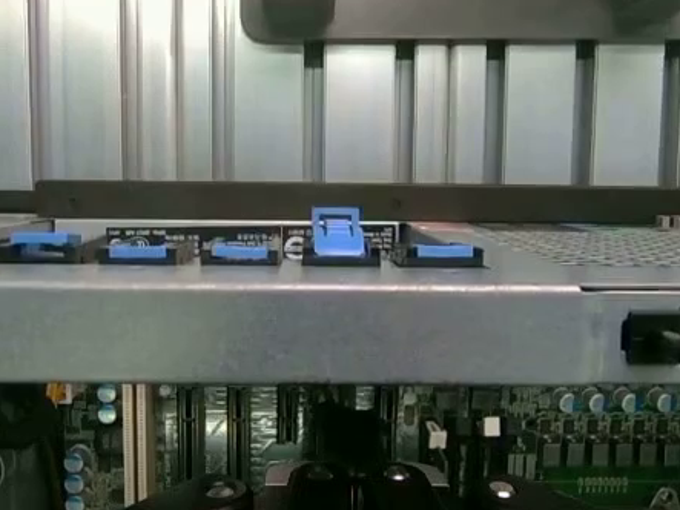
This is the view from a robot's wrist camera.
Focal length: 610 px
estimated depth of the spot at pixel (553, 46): 265 millimetres
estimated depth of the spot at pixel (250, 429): 255 millimetres
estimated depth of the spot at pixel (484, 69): 264 millimetres
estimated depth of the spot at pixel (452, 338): 101 millimetres
